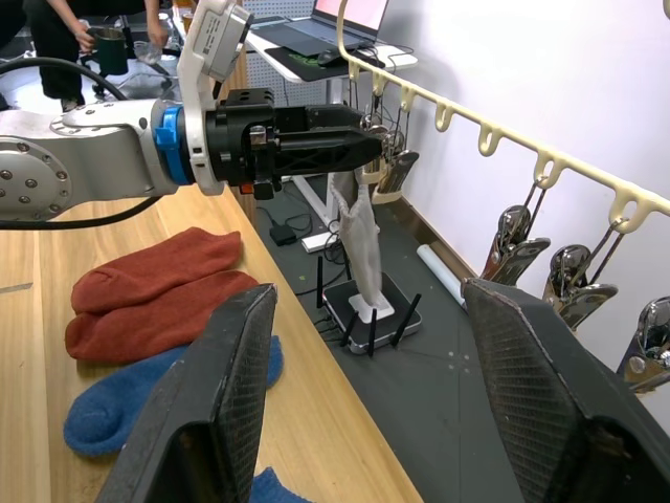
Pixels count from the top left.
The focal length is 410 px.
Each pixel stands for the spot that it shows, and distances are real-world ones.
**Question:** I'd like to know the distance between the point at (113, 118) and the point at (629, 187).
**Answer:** 11.8 inches

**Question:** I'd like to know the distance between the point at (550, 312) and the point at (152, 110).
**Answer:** 10.2 inches

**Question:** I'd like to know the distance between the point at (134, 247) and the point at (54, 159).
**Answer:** 11.7 inches

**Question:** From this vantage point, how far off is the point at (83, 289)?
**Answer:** 16.5 inches

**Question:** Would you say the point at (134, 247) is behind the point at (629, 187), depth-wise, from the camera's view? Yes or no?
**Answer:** Yes

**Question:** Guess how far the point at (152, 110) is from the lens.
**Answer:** 10.1 inches

